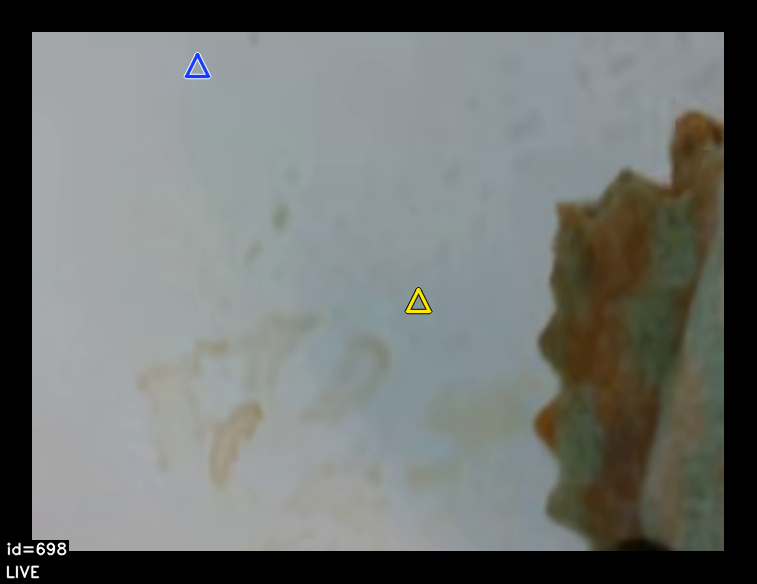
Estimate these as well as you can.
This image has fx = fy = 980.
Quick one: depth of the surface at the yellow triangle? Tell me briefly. 19.6 cm.
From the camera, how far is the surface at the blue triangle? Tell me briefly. It's roughly 24.3 cm from the lens.
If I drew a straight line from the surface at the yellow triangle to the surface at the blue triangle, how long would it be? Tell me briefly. Roughly 9.1 cm in a straight line.
